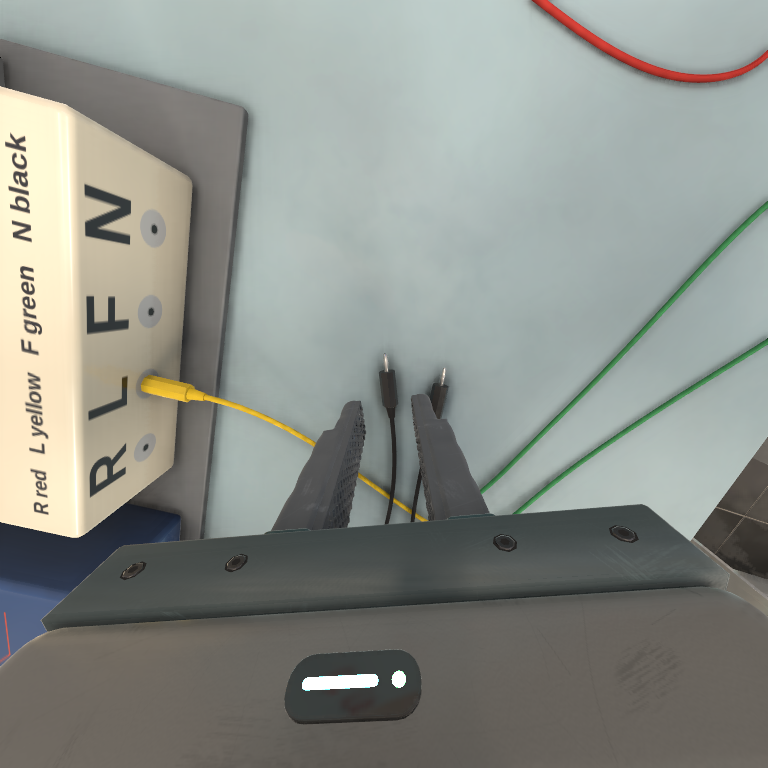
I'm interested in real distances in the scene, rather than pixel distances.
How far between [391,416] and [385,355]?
4.9cm

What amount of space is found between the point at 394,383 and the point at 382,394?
0.013 m

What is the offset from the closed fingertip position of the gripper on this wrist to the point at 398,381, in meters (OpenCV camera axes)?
(0.009, -0.022, 0.039)

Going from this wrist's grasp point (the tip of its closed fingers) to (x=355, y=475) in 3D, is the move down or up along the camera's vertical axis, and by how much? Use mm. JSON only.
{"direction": "down", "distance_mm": 25}

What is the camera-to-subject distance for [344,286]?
22.8cm

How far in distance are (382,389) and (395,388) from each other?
10 mm

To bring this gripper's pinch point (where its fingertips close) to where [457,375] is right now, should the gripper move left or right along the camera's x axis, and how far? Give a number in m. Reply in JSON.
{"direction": "right", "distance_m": 0.055}

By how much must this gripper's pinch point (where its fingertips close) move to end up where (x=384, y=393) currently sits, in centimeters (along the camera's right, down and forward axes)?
(-0.2, -1.3, 3.0)

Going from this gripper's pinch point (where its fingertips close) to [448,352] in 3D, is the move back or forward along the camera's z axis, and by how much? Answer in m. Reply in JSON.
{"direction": "forward", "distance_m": 0.032}

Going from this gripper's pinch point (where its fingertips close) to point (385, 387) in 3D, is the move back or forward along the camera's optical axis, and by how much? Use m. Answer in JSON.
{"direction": "forward", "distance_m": 0.028}

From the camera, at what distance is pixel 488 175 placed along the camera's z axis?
20.6 centimetres

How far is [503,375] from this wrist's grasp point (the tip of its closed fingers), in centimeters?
10.1

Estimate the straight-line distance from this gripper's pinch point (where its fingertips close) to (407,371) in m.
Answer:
0.050

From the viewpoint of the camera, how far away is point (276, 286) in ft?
0.750

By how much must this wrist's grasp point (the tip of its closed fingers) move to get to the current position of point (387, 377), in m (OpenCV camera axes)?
(0.000, -0.025, 0.025)

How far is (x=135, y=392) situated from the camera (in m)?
0.197

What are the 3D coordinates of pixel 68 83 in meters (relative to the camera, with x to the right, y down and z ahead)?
(-0.195, -0.185, 0.191)

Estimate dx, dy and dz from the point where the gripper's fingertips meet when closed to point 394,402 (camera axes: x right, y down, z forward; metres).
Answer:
(0.005, -0.006, 0.032)

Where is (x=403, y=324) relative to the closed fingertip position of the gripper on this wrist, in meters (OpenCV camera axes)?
(0.012, -0.065, 0.027)

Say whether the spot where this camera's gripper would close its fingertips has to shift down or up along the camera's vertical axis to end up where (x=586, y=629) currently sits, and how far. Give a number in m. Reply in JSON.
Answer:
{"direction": "down", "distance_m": 0.017}
